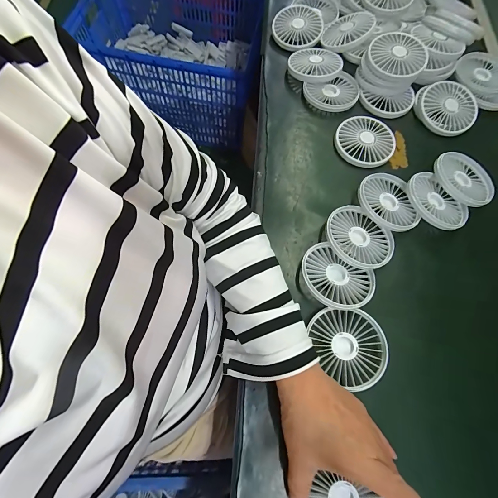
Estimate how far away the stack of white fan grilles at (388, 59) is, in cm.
42.7
